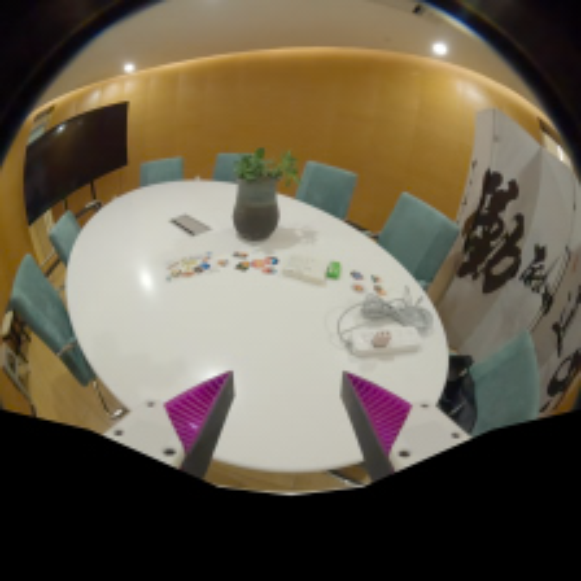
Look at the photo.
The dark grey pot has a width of 17.0 centimetres.
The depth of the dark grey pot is 84.5 centimetres.
